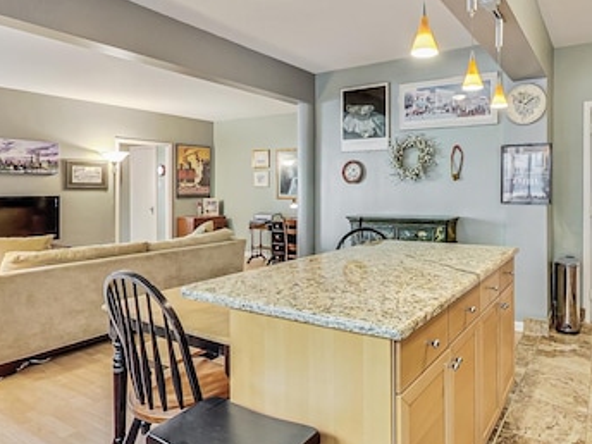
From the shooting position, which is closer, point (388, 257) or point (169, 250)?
point (388, 257)

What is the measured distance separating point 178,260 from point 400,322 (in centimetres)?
346

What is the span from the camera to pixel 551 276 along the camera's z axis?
3756mm

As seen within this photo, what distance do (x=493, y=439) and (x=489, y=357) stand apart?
0.48 metres

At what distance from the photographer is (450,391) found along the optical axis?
1.44 m

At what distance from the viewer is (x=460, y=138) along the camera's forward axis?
14.1 feet

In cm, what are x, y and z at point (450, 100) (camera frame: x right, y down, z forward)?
(154, -118, 434)

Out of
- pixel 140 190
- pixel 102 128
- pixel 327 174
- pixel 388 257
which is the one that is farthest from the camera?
pixel 140 190

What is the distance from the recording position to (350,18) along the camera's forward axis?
3.69 meters

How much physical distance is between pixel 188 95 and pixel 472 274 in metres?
5.80

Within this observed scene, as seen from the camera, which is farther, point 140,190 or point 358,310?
point 140,190

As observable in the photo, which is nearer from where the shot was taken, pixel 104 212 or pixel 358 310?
pixel 358 310

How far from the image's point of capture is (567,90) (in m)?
3.95

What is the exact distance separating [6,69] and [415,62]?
4448 millimetres

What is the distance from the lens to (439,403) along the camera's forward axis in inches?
53.7

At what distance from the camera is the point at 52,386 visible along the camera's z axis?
3.17 m

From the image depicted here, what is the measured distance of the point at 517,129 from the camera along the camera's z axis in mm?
3883

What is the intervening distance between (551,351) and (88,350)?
3.65 m

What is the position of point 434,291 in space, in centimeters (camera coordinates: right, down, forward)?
(47, 24, 144)

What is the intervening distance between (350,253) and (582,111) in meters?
2.97

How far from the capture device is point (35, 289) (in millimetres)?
3522

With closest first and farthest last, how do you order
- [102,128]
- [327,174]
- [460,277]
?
[460,277]
[327,174]
[102,128]

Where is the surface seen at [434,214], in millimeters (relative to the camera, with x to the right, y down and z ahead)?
(1434, -71, 4447)
